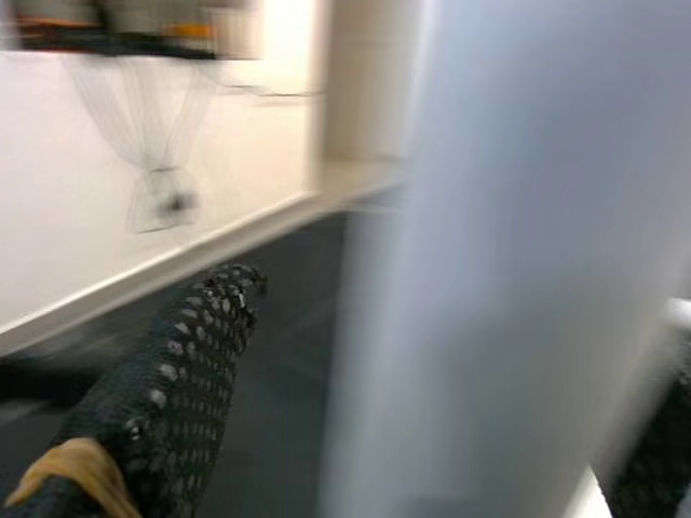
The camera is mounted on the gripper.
is the camera less than 7.4 cm away from point x=85, y=465
Answer:
yes
How far does the camera sit from point x=647, y=463? Give it in centimetres. Number only.
Answer:
6.2
Please verify whether the lens is less than 8 cm from point x=633, y=107.
Answer:
yes
Distance of point x=631, y=194 from the lens? Give it in centimetres. Number only.
Answer:
5.1
what is distance between point x=647, y=463 and point x=631, y=194
Give it in centimetres. Number only.
Answer:
3.9
